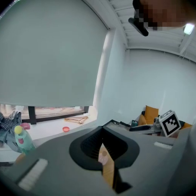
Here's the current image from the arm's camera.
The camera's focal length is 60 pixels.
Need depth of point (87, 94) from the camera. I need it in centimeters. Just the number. 95.3
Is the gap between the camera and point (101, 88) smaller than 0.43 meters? No.
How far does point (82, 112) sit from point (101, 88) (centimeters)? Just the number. 60.2
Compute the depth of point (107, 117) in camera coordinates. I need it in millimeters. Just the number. 1443
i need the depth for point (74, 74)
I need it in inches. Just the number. 27.9
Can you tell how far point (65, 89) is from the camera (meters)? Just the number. 0.671
